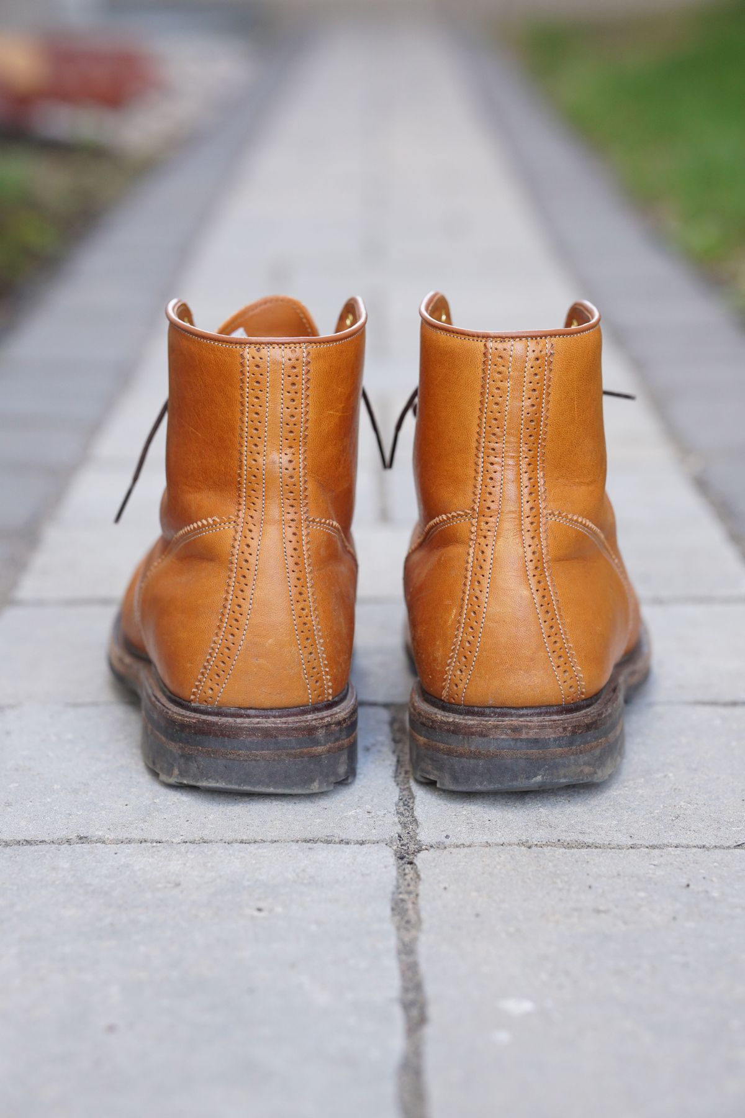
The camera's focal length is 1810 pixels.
Let me know the depth of the tan leather boot at 250,558.
33.2 inches
Ignore everything else; how wide is the tan leather boot at 250,558?
3.8 inches
